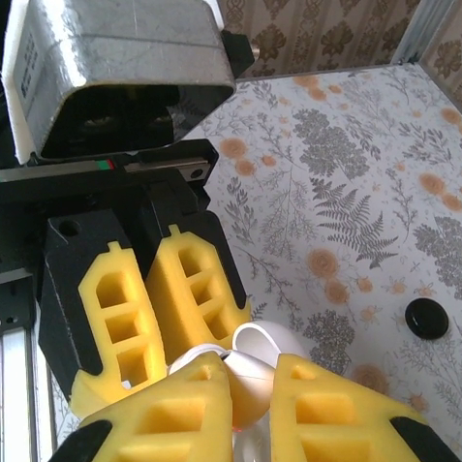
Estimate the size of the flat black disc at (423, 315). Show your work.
Actual size ≈ 5.0 cm
Endpoints: (410, 302), (443, 335)
Size in the image = √((443 - 410)² + (335 - 302)²) = 47 px
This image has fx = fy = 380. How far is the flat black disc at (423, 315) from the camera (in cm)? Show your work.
Depth = focal length × actual size / size in the image = 380 × 5.0 / 47 = 40.4 cm
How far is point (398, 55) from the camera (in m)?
0.794
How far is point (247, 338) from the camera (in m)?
0.117
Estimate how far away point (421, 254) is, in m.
0.501
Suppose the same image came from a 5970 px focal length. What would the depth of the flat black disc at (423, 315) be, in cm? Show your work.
Depth = focal length × actual size / size in the image = 5970 × 5.0 / 47 = 635.1 cm
